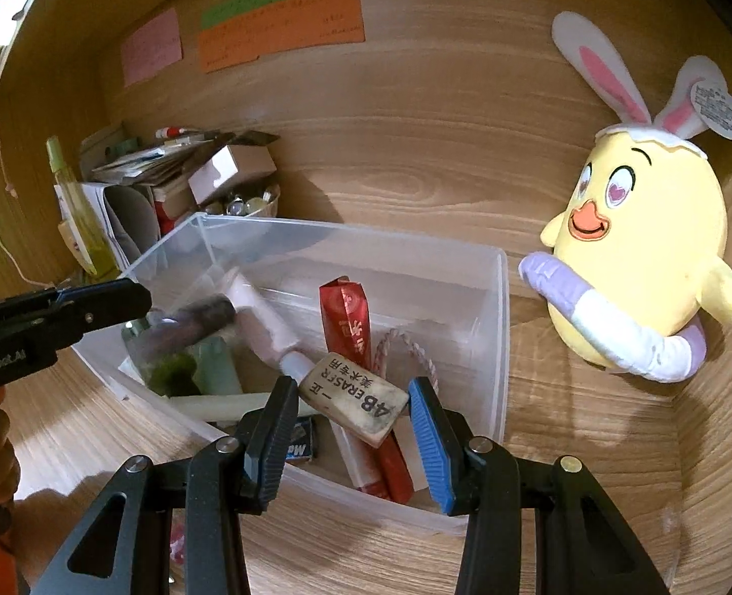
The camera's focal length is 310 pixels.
For this image, is the spot at pixel (571,352) less than 12 cm away from the camera? Return JSON. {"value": false}
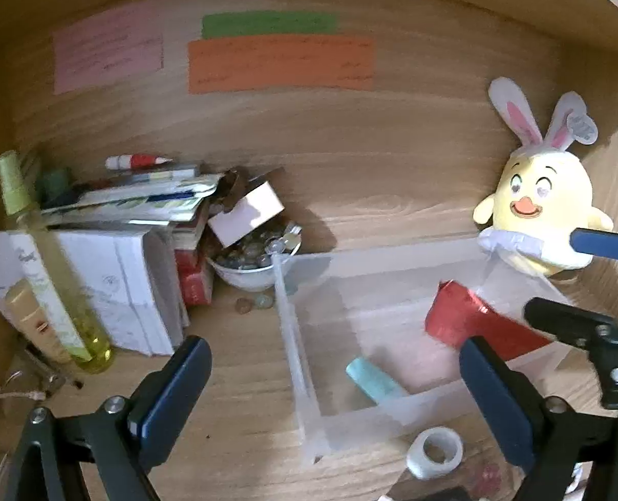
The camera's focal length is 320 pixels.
For this image, is the mint-green tube at (375,381) less than 10 cm away from the camera? Return JSON. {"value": false}
